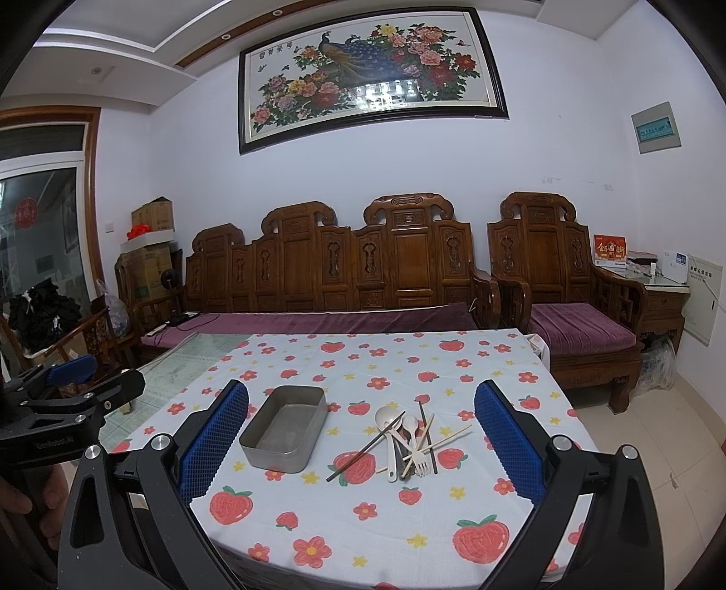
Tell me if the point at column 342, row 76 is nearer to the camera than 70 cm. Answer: no
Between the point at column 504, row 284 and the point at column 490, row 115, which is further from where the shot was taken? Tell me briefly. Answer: The more distant is the point at column 490, row 115.
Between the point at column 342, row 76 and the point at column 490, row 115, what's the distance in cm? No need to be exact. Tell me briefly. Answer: About 97 cm.
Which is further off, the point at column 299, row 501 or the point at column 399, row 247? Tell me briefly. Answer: The point at column 399, row 247, I'd say.
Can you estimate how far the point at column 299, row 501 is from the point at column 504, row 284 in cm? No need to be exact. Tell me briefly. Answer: roughly 108 cm
